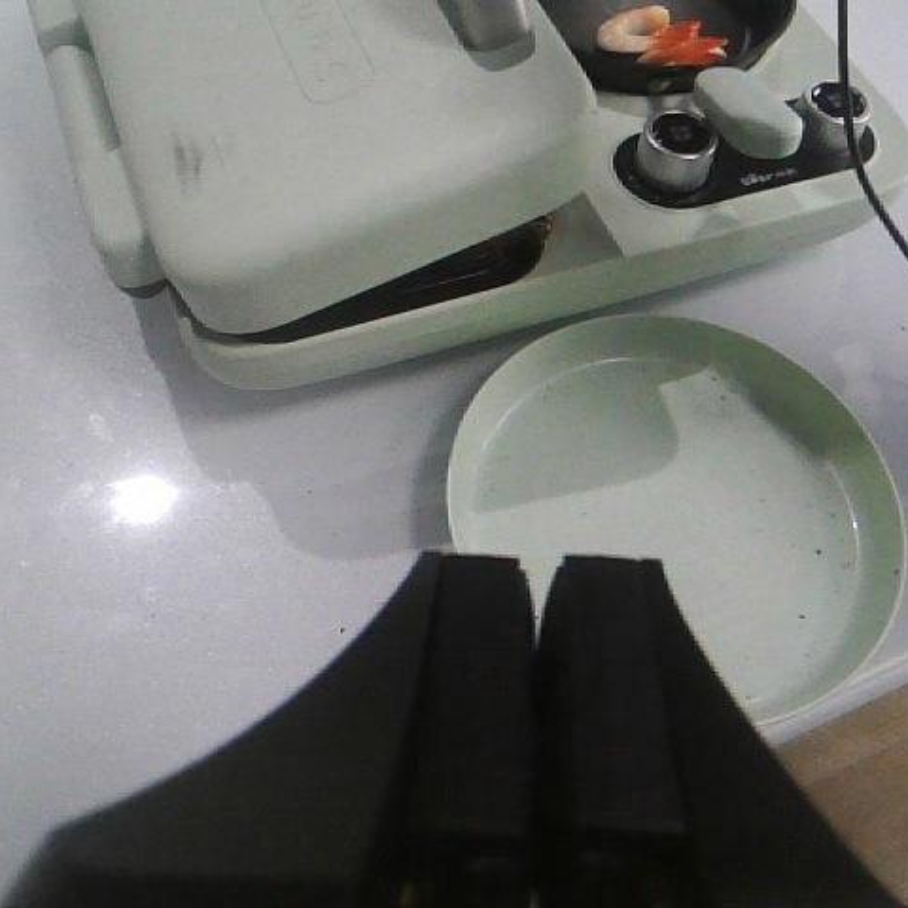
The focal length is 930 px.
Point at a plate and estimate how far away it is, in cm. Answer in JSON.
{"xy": [636, 436], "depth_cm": 40.5}
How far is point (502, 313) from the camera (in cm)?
38.4
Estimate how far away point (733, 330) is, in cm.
42.2
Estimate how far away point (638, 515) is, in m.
0.384
